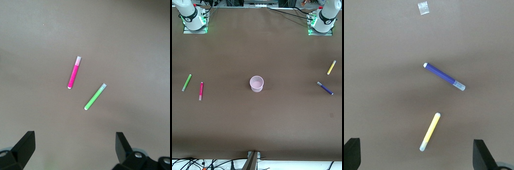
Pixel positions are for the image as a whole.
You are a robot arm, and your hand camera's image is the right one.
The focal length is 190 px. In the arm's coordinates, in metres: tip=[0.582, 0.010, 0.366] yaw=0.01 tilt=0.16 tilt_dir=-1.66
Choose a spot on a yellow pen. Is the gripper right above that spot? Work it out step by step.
Yellow pen: at (430, 131)
Going straight down, the gripper lands at: (427, 60)
Error right in the picture ≈ 0.004 m
Error up in the picture ≈ -0.213 m
Picture right, in the arm's axes = (cos(yaw), sin(yaw)) = (cos(0.01), sin(0.01)) = (1.000, 0.010)
Picture up, in the arm's axes = (-sin(yaw), cos(yaw)) = (-0.010, 1.000)
Move = error right * picture right + error up * picture up = 0.004 * (1.000, 0.010) + (-0.213) * (-0.010, 1.000) = (0.006, -0.213) m
New position = tip + move = (0.582, 0.010) + (0.006, -0.213) = (0.588, -0.203) m
Distance to move = sqrt(0.006^2 + (-0.213)^2) = 0.213 m
Lined up (within 0.02 m)? 0.213 >= 0.02, so no
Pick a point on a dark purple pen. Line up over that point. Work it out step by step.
Dark purple pen: at (444, 77)
Going straight down, the gripper lands at: (427, 60)
Error right in the picture ≈ 0.046 m
Error up in the picture ≈ -0.047 m
Picture right, in the arm's axes = (cos(yaw), sin(yaw)) = (cos(0.01), sin(0.01)) = (1.000, 0.010)
Picture up, in the arm's axes = (-sin(yaw), cos(yaw)) = (-0.010, 1.000)
Move = error right * picture right + error up * picture up = 0.046 * (1.000, 0.010) + (-0.047) * (-0.010, 1.000) = (0.046, -0.047) m
New position = tip + move = (0.582, 0.010) + (0.046, -0.047) = (0.628, -0.037) m
Distance to move = sqrt(0.046^2 + (-0.047)^2) = 0.066 m
Already lined up (within 0.02 m)? 0.066 >= 0.02, so no
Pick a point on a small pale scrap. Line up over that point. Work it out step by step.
Small pale scrap: at (424, 8)
Going straight down, the gripper lands at: (427, 60)
Error right in the picture ≈ -0.005 m
Error up in the picture ≈ 0.136 m
Picture right, in the arm's axes = (cos(yaw), sin(yaw)) = (cos(0.01), sin(0.01)) = (1.000, 0.010)
Picture up, in the arm's axes = (-sin(yaw), cos(yaw)) = (-0.010, 1.000)
Move = error right * picture right + error up * picture up = -0.005 * (1.000, 0.010) + 0.136 * (-0.010, 1.000) = (-0.006, 0.136) m
New position = tip + move = (0.582, 0.010) + (-0.006, 0.136) = (0.576, 0.146) m
Distance to move = sqrt((-0.006)^2 + 0.136^2) = 0.136 m
Already lined up (within 0.02 m)? 0.136 >= 0.02, so no
